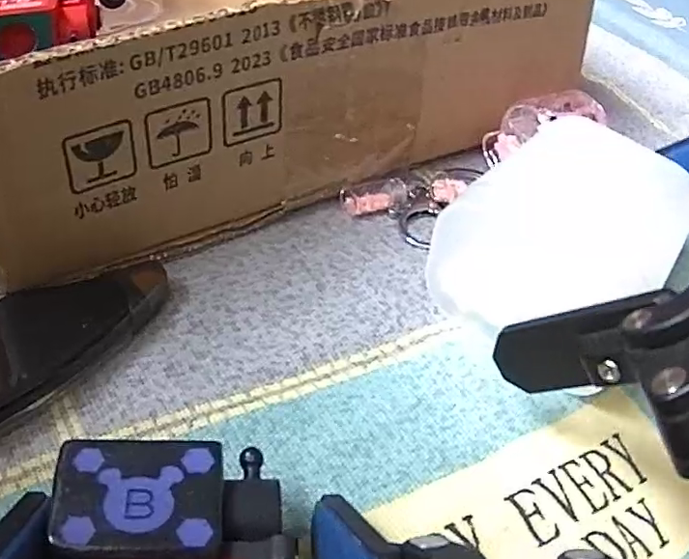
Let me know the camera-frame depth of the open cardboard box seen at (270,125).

8.6 inches.

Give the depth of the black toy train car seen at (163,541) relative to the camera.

4.8 inches.

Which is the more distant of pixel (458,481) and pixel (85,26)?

Pixel (85,26).

